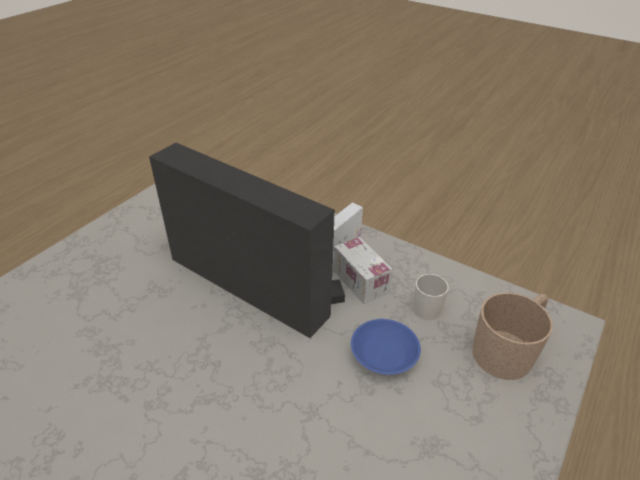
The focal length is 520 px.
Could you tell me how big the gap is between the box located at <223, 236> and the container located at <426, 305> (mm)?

104

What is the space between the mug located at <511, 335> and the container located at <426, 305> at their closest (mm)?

48

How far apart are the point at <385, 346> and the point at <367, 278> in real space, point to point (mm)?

86

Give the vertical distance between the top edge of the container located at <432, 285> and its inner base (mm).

42

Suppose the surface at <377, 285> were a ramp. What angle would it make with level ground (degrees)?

90

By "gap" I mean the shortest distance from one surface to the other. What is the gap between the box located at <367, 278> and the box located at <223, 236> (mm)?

48

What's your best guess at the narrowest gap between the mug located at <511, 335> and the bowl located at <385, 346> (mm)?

63

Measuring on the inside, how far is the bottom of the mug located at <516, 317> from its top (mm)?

61

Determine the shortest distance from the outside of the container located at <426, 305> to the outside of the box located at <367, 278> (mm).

34

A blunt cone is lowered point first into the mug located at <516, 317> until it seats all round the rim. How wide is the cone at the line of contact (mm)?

71

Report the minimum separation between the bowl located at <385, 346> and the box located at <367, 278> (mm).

40

